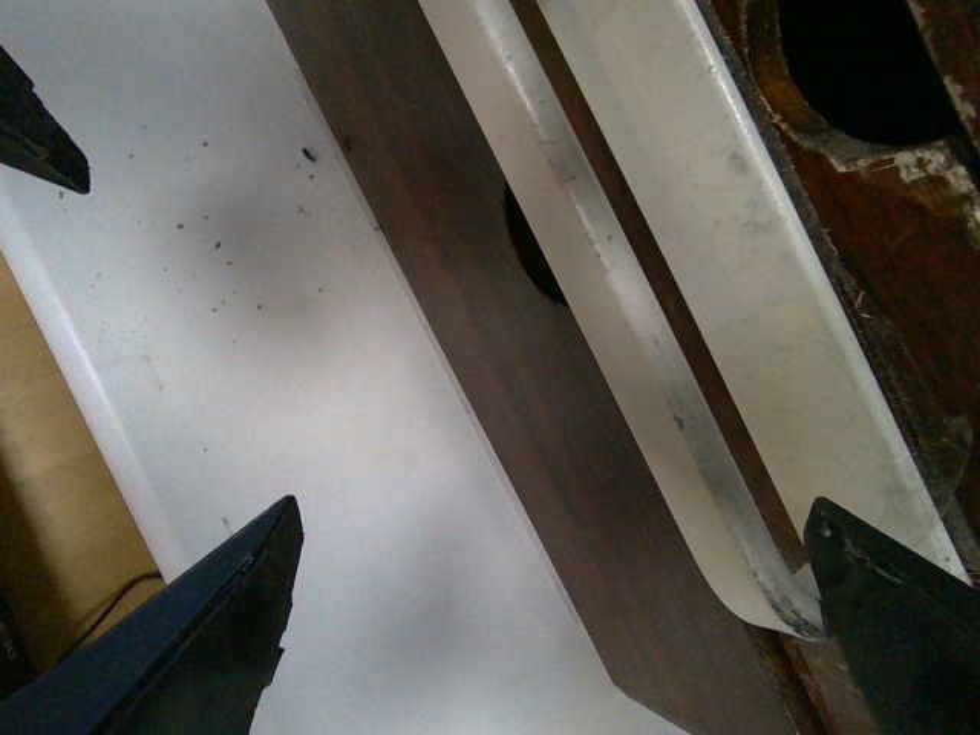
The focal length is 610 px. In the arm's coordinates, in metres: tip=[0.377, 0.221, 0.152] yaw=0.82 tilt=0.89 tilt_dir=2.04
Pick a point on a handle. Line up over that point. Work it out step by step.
Handle: pixel (613, 307)
Where the gripper would land: (349, 533)
Error right in the picture: about 0.005 m
Error up in the picture: about 0.032 m
Picture right, in the arm's axes = (cos(yaw), sin(yaw)) = (cos(0.82), sin(0.82)) = (0.682, 0.731)
Picture up, in the arm's axes = (-sin(yaw), cos(yaw)) = (-0.731, 0.682)
Move = error right * picture right + error up * picture up = 0.005 * (0.682, 0.731) + 0.032 * (-0.731, 0.682) = (-0.020, 0.025) m
Goal = tip + move = (0.377, 0.221) + (-0.020, 0.025) = (0.357, 0.246) m
Distance to move = sqrt((-0.020)^2 + 0.025^2) = 0.032 m
Lined up before the move (within 0.02 m)? 0.032 >= 0.02, so no
